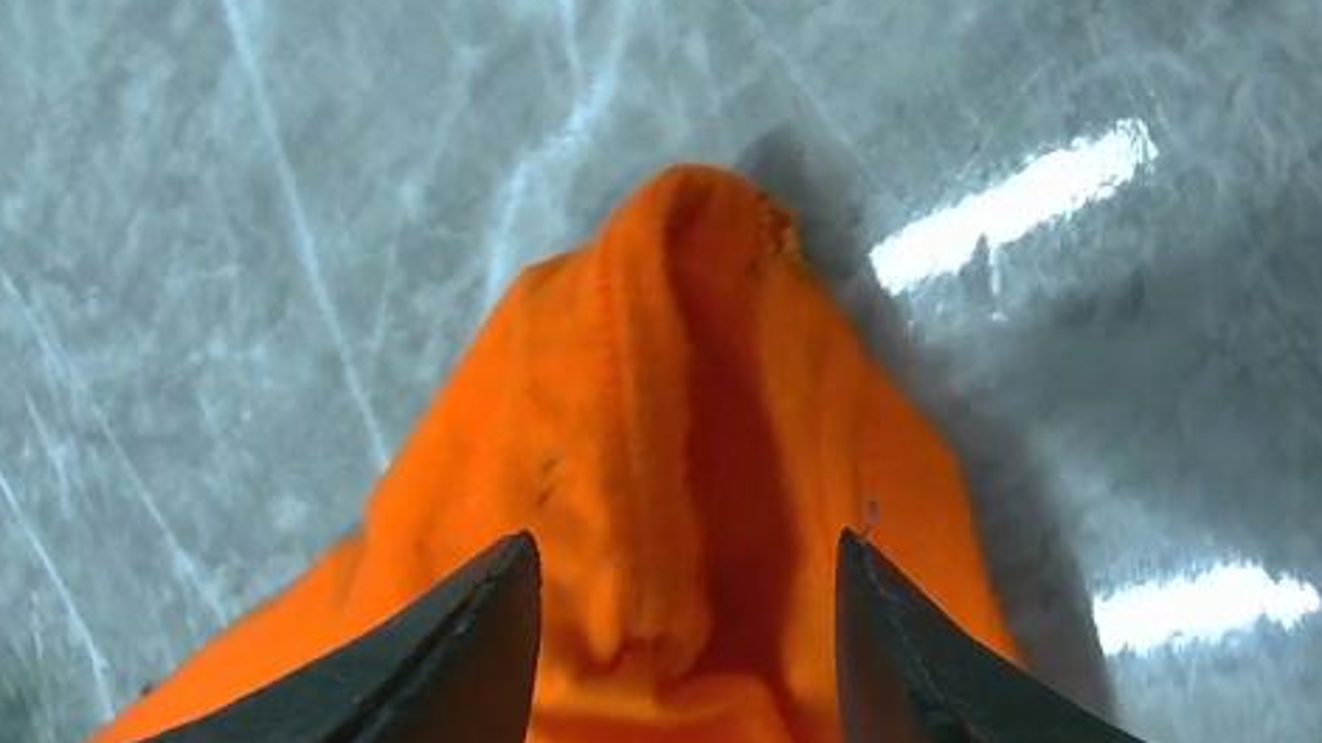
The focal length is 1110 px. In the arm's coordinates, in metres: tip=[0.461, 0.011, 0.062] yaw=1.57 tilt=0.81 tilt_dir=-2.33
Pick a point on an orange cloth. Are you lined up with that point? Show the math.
Orange cloth: at (665, 406)
Where the gripper would land if it went straight down: (805, 494)
Gap right in the image ≈ -0.017 m
Gap up in the image ≈ 0.014 m
Image right, in the arm's axes = (cos(yaw), sin(yaw)) = (cos(1.57), sin(1.57)) = (0.001, 1.000)
Image up, in the arm's axes = (-sin(yaw), cos(yaw)) = (-1.000, 0.001)
Move = gap right * image right + gap up * image up = -0.017 * (0.001, 1.000) + 0.014 * (-1.000, 0.001) = (-0.014, -0.017) m
Goal = tip + move = (0.461, 0.011) + (-0.014, -0.017) = (0.447, -0.006) m
Distance to move = sqrt((-0.014)^2 + (-0.017)^2) = 0.022 m
Lined up (within 0.02 m)? 0.022 >= 0.02, so no
